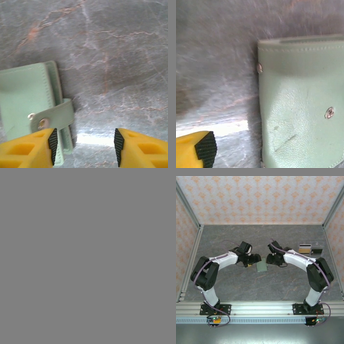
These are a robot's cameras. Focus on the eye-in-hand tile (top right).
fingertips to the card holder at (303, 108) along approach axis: 3.4 centimetres
